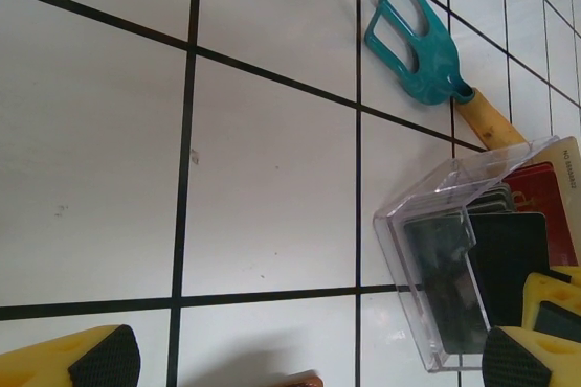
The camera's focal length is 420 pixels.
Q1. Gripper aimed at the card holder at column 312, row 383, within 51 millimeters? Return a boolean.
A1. False

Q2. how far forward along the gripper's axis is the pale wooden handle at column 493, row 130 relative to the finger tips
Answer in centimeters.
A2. Approximately 22.3 centimeters.

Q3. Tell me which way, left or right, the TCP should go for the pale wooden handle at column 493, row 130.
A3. Right.

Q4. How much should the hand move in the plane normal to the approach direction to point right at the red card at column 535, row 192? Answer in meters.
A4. The sideways and vertical offset from the gripper's axis to the red card at column 535, row 192 is 0.130 meters to the right and 0.032 meters down.

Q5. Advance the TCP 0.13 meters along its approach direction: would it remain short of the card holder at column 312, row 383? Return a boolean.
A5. False

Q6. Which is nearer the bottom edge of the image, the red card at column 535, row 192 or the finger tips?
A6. The finger tips are nearer the bottom of the image than the red card at column 535, row 192.

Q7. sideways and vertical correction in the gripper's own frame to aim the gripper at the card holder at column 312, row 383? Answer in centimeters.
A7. It's 0.2 centimeters to the right and 8.9 centimeters down.

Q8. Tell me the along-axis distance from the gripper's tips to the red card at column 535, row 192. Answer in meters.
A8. About 0.144 meters, forward only.

